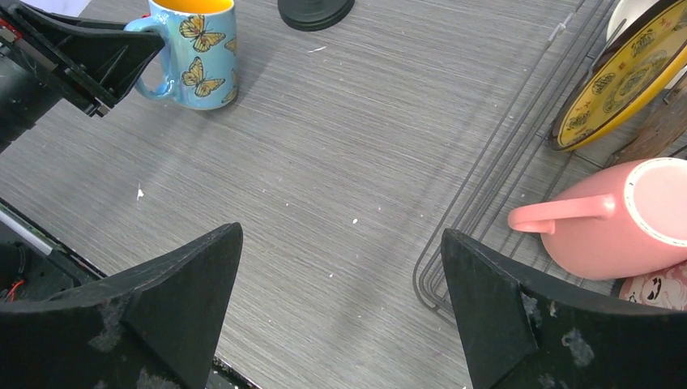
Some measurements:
To decrease the gap between the orange butterfly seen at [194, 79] and the pink mug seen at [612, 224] by moving only the orange butterfly, do I sweep it right or left in the image?
right
If two balls were rolled at equal speed straight from the camera, one to the orange butterfly and one to the pink mug, which object would be hit first, the pink mug or the orange butterfly?
the pink mug
If the robot kept only the left half of the image, would the blue handle still be visible?
yes
To close the horizontal gap between the orange butterfly and the gripper by moving only the orange butterfly, should it be shifted right or left?
right
Which side edge of the image does the pink mug fail to be nearer to than the blue handle, left or right?
left
Suppose the photo is turned upside down. Does the pink mug end up nearer the bottom than the blue handle?
no
